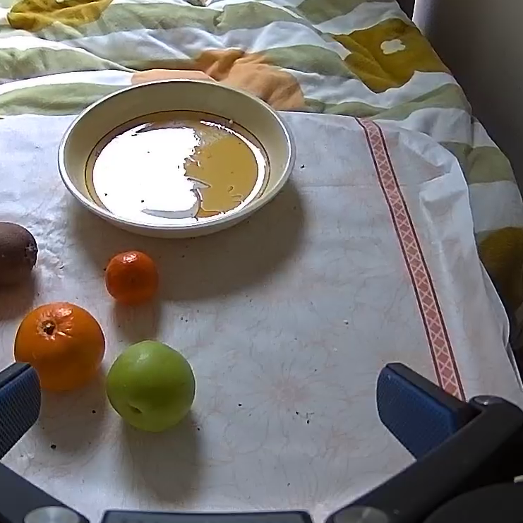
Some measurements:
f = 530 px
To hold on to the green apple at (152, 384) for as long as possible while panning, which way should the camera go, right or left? left
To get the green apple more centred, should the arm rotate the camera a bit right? no
